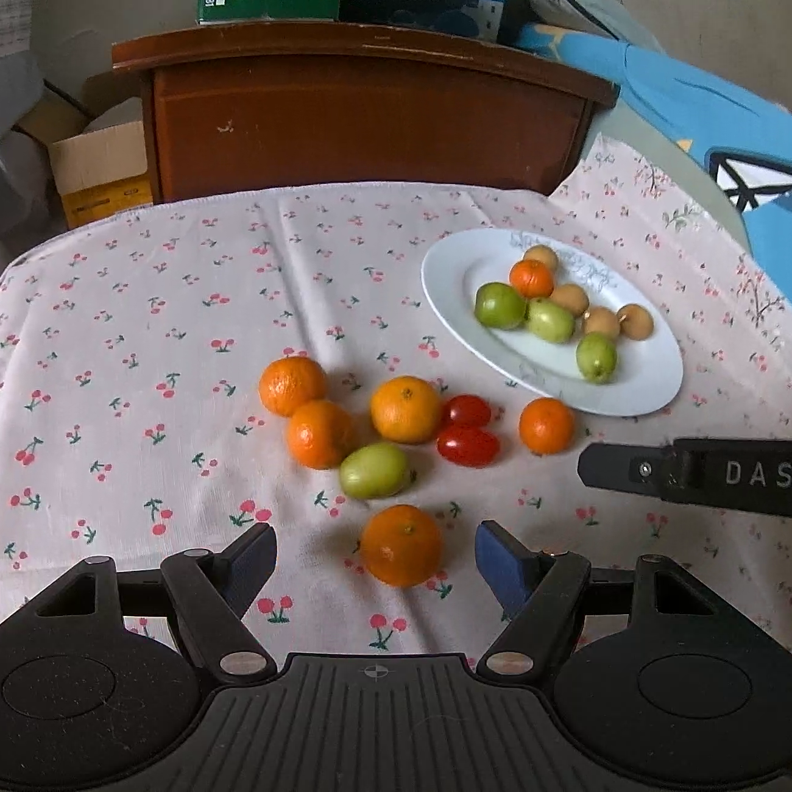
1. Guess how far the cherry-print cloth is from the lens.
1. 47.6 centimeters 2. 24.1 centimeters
2
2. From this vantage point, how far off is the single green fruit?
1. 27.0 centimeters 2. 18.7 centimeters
2
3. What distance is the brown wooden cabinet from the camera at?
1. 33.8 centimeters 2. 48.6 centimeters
1
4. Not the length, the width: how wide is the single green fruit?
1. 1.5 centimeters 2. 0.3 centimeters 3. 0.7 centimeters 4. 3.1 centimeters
4
